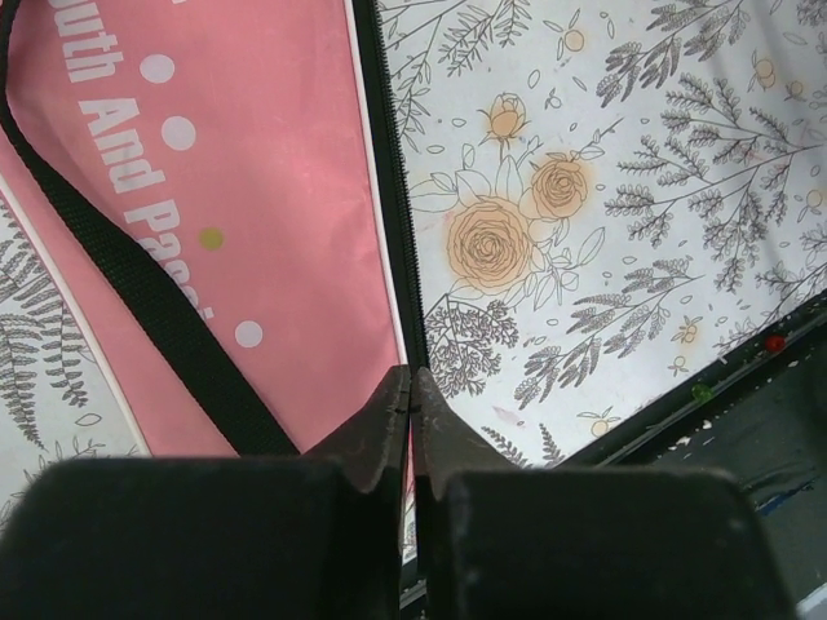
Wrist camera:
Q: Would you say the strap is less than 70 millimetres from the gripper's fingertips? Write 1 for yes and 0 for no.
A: 0
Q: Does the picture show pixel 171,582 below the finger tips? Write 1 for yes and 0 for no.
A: 1
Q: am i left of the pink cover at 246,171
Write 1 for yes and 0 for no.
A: 0
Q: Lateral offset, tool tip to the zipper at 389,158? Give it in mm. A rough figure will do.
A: Left by 9 millimetres
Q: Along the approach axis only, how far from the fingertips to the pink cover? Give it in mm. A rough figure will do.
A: Around 81 millimetres
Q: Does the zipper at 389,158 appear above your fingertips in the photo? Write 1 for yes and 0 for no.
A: 1
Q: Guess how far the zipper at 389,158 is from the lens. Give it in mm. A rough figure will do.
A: Around 204 millimetres
